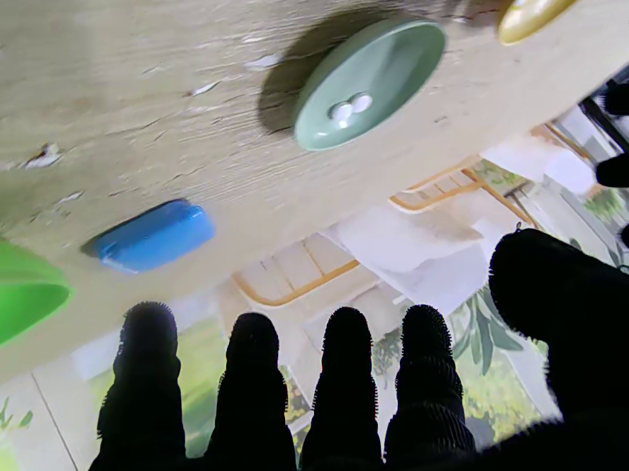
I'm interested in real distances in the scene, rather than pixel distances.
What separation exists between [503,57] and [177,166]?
294 millimetres

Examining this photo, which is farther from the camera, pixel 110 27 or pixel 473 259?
pixel 473 259

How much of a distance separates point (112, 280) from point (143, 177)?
0.15 metres

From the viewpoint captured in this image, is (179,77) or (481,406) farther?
(481,406)

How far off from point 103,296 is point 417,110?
31.5cm

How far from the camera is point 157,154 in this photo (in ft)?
0.66

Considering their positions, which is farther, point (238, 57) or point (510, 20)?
point (510, 20)

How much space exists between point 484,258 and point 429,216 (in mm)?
117

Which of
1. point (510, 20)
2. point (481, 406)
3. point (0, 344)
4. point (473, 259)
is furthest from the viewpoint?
point (473, 259)

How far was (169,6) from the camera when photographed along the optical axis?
0.434 ft

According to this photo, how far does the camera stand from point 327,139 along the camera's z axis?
250mm

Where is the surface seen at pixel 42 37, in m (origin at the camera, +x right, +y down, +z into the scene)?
(-0.081, -0.059, 0.121)

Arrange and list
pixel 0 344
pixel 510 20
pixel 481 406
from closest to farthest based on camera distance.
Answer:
1. pixel 0 344
2. pixel 510 20
3. pixel 481 406

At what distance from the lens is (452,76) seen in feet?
1.01

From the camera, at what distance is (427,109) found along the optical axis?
1.134 feet

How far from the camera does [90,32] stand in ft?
0.42

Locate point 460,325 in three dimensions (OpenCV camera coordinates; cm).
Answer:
(22.8, 14.0, 58.6)

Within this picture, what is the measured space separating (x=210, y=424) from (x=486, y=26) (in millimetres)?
500

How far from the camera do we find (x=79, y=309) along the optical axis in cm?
34.2

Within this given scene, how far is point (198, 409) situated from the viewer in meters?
0.49

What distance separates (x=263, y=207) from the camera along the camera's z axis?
1.161 feet

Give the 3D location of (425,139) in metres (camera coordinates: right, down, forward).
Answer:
(0.128, -0.110, 0.435)

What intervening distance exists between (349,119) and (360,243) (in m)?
0.37
